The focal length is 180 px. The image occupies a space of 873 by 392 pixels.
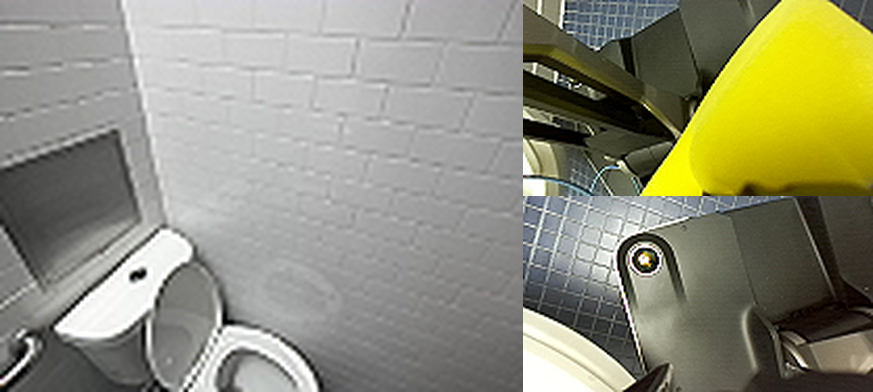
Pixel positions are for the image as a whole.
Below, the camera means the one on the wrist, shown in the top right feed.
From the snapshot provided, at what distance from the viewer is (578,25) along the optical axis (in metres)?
0.931

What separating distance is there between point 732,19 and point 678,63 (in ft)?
0.533

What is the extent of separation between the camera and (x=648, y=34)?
0.522m

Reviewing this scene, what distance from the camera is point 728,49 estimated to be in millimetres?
375

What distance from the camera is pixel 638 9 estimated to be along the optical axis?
791mm

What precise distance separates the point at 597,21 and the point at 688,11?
674 mm

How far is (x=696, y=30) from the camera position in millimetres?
408

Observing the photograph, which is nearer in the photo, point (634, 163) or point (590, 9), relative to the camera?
point (634, 163)

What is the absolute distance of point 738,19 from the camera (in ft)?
1.210

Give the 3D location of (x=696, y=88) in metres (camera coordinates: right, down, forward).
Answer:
(0.008, -0.022, 0.361)

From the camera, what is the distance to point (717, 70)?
380 mm

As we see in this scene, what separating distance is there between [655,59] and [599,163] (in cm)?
32.3

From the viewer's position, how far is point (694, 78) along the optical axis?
1.420ft

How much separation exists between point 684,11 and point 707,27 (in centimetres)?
7.8

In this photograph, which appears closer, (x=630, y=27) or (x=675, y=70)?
(x=675, y=70)

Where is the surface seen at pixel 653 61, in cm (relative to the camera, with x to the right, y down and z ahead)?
(-10.8, -10.4, 49.5)

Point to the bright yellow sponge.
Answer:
[784, 105]

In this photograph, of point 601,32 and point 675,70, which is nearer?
point 675,70
